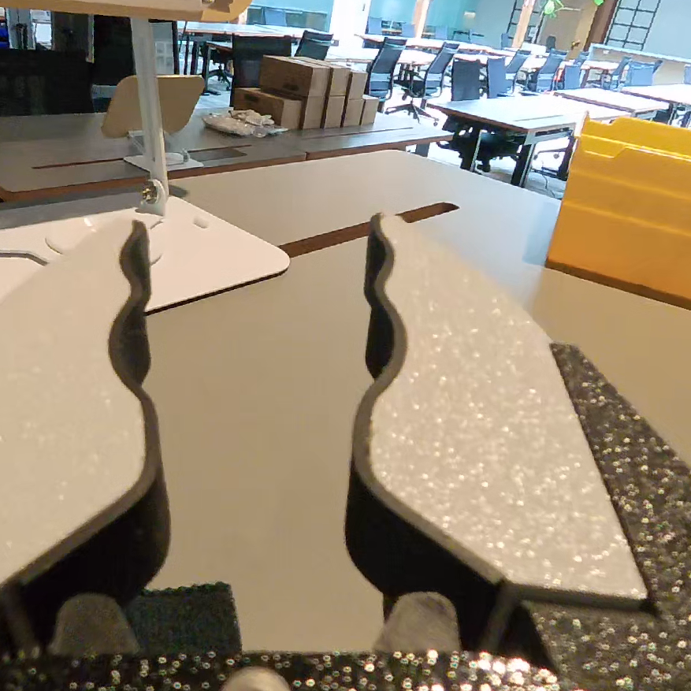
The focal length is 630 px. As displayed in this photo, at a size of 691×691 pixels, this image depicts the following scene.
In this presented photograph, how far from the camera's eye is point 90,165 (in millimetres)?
1801

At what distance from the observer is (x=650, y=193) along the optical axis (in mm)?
491

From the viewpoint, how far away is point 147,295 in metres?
0.121

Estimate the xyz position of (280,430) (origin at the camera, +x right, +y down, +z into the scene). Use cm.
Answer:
(-3.1, 3.5, 28.0)

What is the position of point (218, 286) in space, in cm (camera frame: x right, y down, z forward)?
(-8.0, -3.8, 37.7)

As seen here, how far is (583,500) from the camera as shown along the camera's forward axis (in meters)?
0.078

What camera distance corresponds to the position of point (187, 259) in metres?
0.402

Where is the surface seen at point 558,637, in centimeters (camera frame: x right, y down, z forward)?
(1.9, 2.6, 6.6)

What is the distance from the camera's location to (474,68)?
4830mm

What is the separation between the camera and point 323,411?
11.78 inches

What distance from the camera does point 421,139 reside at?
3.098 meters

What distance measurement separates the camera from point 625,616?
0.068 meters
